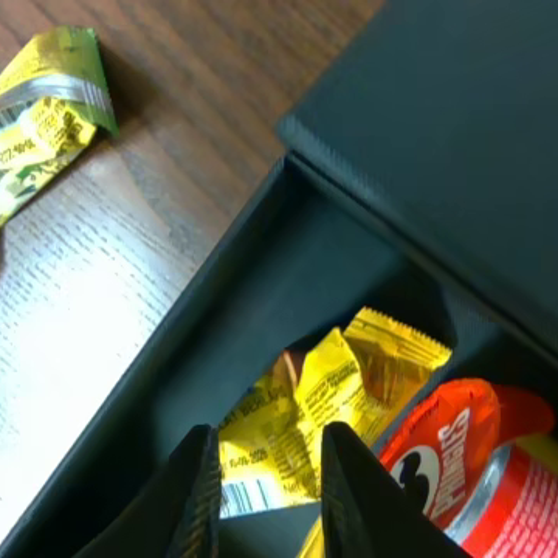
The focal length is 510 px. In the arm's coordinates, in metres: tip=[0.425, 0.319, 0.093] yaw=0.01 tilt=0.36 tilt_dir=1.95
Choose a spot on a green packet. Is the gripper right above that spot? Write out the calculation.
Green packet: pixel (8, 146)
Spot straight below the gripper: (298, 348)
Offset right in the image ≈ -0.096 m
Offset up in the image ≈ 0.071 m
Image right, in the arm's axes = (cos(yaw), sin(yaw)) = (cos(0.01), sin(0.01)) = (1.000, 0.010)
Image up, in the arm's axes = (-sin(yaw), cos(yaw)) = (-0.010, 1.000)
Move = offset right × image right + offset up × image up = -0.096 × (1.000, 0.010) + 0.071 × (-0.010, 1.000) = (-0.097, 0.070) m
New position = tip + move = (0.425, 0.319) + (-0.097, 0.070) = (0.328, 0.389) m
Length of the move = √((-0.097)² + 0.070²) = 0.120 m
Lined up (within 0.02 m)? 0.120 ≥ 0.02, so no
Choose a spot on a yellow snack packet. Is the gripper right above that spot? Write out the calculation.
Yellow snack packet: pixel (369, 365)
Spot straight below the gripper: (298, 348)
Offset right in the image ≈ 0.024 m
Offset up in the image ≈ 0.001 m
Image right, in the arm's axes = (cos(yaw), sin(yaw)) = (cos(0.01), sin(0.01)) = (1.000, 0.010)
Image up, in the arm's axes = (-sin(yaw), cos(yaw)) = (-0.010, 1.000)
Move = offset right × image right + offset up × image up = 0.024 × (1.000, 0.010) + 0.001 × (-0.010, 1.000) = (0.024, 0.001) m
New position = tip + move = (0.425, 0.319) + (0.024, 0.001) = (0.449, 0.320) m
Length of the move = √(0.024² + 0.001²) = 0.024 m
Lined up (within 0.02 m)? 0.024 ≥ 0.02, so no
